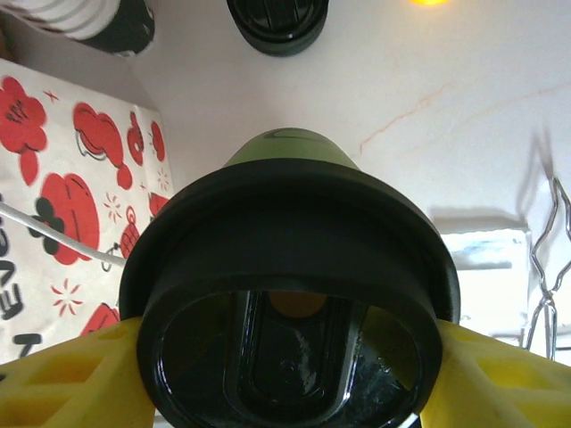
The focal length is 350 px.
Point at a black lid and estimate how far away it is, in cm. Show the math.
Position in the image: (280, 27)
Endpoints: (238, 28), (322, 28)
Size in the image = 322 - 238 = 84 px
Real size: about 7.7 cm
Distance from the camera = focal length * real size / size in the image = 350 * 7.7 / 84 = 32.1 cm
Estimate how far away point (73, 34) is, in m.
0.274
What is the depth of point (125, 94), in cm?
38.1
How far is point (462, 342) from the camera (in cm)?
7.8
